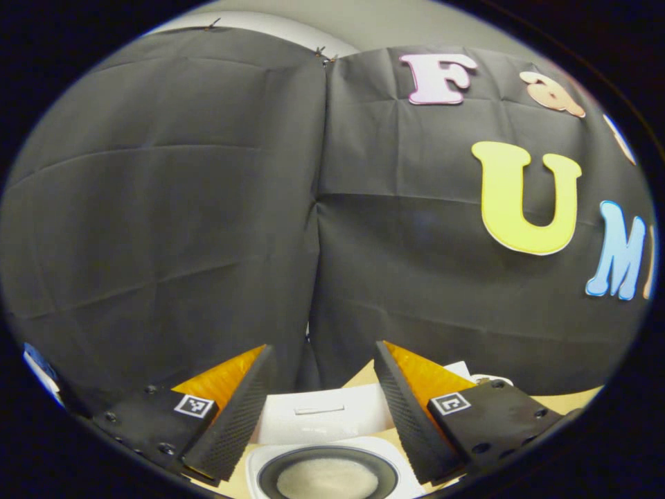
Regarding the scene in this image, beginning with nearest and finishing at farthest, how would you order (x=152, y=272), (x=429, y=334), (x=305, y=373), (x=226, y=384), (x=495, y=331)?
(x=226, y=384), (x=152, y=272), (x=495, y=331), (x=429, y=334), (x=305, y=373)

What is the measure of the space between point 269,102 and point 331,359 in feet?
3.881

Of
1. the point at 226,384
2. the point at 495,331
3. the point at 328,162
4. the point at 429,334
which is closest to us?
the point at 226,384

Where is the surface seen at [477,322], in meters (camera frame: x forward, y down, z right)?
(0.535, 0.248, 0.445)

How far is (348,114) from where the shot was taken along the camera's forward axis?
25.83 inches

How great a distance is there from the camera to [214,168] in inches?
19.71

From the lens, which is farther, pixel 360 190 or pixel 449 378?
pixel 360 190

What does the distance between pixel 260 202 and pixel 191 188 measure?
21.1cm

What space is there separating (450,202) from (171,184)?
74.3 centimetres

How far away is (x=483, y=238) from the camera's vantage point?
0.505 metres

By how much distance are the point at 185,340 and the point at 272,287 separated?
0.346 metres

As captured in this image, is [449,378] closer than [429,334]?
Yes

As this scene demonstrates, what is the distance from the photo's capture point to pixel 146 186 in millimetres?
378

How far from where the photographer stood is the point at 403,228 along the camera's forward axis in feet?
2.090

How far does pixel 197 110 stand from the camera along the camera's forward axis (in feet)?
1.350

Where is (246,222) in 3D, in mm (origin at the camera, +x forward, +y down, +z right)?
(597, -90, -244)

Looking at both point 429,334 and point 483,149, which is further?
point 429,334

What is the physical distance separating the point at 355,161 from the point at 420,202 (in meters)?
0.267

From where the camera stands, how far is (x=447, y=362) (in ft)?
1.971

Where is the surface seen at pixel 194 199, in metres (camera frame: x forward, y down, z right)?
(0.481, -0.148, -0.356)

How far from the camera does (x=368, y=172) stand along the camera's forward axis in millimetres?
665

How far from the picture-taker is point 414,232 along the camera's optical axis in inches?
24.38

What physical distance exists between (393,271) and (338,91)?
0.794 metres
